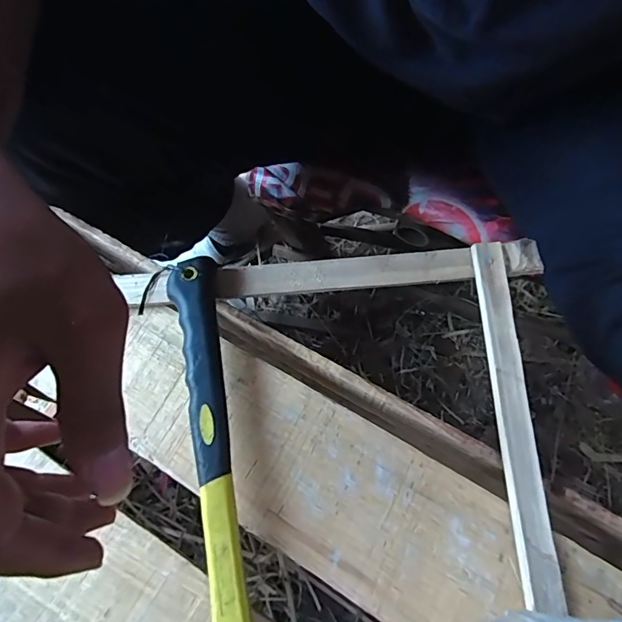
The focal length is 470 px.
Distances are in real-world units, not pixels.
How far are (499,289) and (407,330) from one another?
385mm

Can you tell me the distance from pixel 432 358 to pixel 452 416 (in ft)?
0.275

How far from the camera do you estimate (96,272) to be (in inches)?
6.65

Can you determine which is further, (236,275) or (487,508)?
(236,275)

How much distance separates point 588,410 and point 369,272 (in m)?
0.481

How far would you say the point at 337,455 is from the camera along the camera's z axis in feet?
1.002

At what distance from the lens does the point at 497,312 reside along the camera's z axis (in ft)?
1.001

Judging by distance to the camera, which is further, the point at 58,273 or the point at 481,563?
the point at 481,563

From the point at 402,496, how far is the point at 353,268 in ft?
0.493

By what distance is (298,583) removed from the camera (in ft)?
1.888

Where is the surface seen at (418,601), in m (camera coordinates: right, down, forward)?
(0.062, 0.164, 0.277)

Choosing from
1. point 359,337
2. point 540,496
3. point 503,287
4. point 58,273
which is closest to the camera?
point 58,273

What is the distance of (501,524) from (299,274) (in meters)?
0.201

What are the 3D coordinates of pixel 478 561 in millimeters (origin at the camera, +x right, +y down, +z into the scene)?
(97, 144, 278)

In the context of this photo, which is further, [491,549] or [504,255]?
[504,255]

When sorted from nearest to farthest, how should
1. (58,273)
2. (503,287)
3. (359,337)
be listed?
(58,273) < (503,287) < (359,337)

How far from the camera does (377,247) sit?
2.510ft

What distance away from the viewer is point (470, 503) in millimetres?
286

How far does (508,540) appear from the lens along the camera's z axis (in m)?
0.278

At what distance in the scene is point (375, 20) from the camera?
0.264m

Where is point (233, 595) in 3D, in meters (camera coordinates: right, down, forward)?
(-0.041, 0.153, 0.269)

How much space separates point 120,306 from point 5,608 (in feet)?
0.775

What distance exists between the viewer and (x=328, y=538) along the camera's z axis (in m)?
0.293
